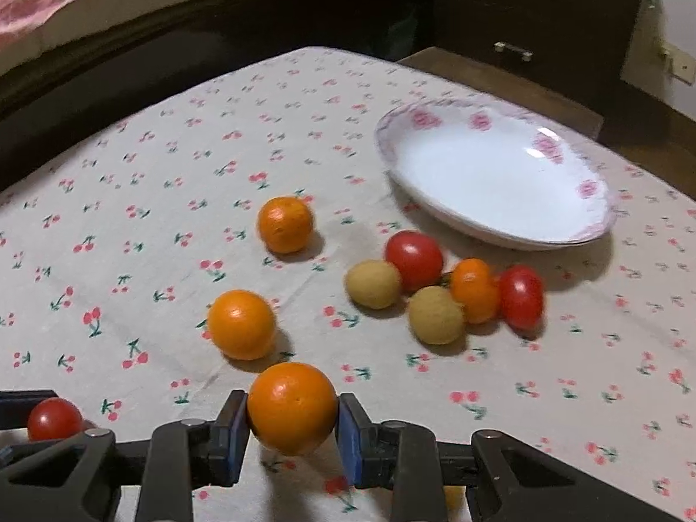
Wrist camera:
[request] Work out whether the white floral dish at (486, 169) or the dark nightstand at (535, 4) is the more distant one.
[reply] the dark nightstand
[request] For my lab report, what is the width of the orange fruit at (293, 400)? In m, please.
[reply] 0.028m
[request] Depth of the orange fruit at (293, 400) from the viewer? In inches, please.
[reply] 5.1in
